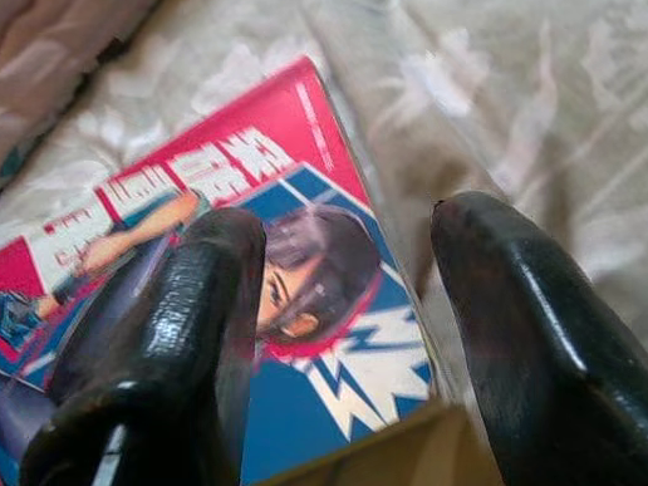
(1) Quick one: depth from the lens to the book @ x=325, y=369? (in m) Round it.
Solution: 0.13 metres
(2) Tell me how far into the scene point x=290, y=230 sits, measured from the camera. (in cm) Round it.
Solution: 16 centimetres
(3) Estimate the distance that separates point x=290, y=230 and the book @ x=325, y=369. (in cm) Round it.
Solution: 5 centimetres
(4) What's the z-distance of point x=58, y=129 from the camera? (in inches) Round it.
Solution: 11 inches
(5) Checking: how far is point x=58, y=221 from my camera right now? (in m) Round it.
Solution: 0.23 metres
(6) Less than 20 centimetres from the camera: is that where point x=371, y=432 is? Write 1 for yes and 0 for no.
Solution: 1
